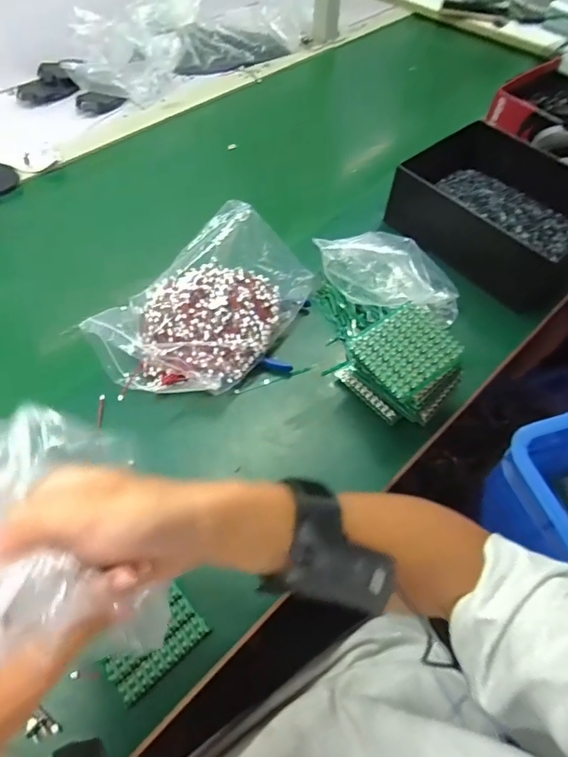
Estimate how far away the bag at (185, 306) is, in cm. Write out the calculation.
Edges: (119, 386), (287, 246)
Real size ≈ 23.6 cm
Size in pixels = √((287 - 119)² + (386 - 246)²) = 219 px
Focal length ≈ 470 px
Distance from the camera = focal length · real size / size in pixels = 470 · 23.6 / 219 = 50.6 cm
